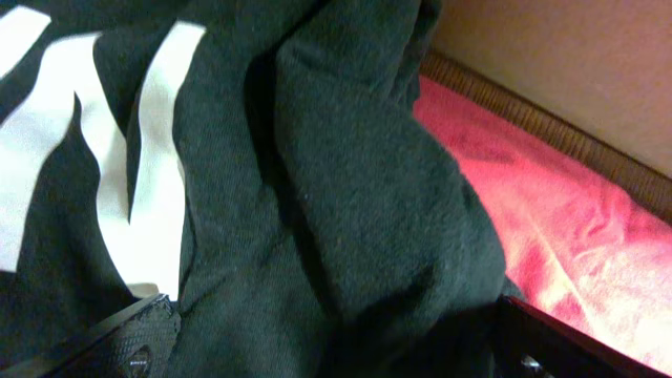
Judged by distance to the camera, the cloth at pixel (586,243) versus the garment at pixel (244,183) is farther.
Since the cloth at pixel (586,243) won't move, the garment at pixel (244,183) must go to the right in the image to meet it.
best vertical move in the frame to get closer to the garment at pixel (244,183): up
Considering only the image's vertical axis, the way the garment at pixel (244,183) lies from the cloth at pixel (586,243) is up.
